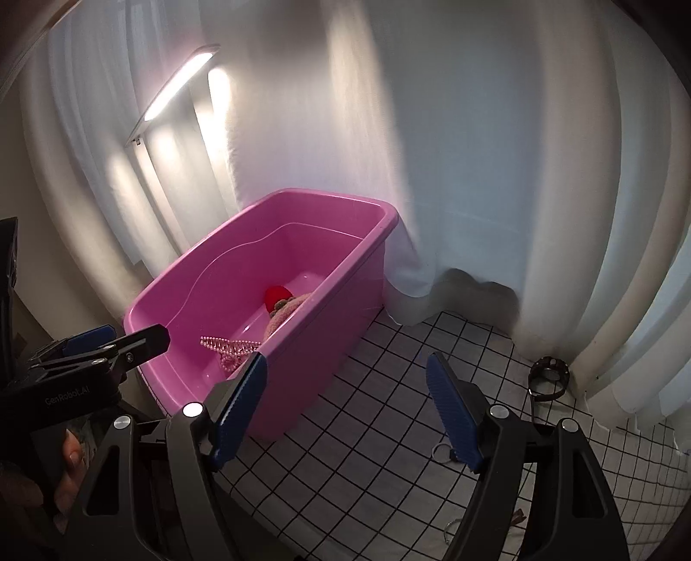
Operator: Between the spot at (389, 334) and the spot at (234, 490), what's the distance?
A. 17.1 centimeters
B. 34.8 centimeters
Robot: B
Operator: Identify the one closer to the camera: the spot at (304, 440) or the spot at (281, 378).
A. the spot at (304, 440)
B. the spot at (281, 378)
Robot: B
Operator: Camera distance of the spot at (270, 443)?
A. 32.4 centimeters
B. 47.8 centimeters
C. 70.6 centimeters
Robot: A
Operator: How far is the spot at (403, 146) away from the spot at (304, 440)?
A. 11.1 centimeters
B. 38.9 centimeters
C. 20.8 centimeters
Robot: B
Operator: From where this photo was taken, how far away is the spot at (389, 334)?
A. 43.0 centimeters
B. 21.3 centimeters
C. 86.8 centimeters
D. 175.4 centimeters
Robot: A
